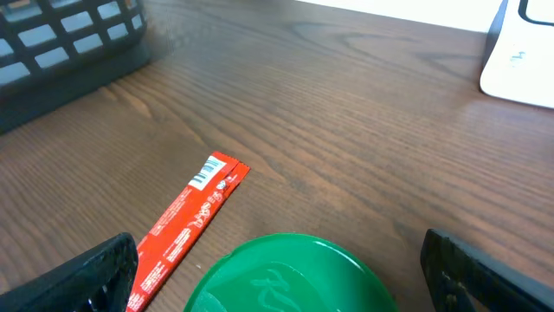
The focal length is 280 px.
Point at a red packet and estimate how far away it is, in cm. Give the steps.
Pixel: (168, 242)
Endpoints: (160, 218), (193, 243)
Size in the image = √((193 − 160)² + (243 − 218)²) = 41 px
True size ≈ 2.8 cm
Distance from the camera = focal length × true size / size in the image = 280 × 2.8 / 41 = 19.1 cm
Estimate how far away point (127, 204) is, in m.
0.21
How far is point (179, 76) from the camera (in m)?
0.34
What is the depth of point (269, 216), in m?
0.20
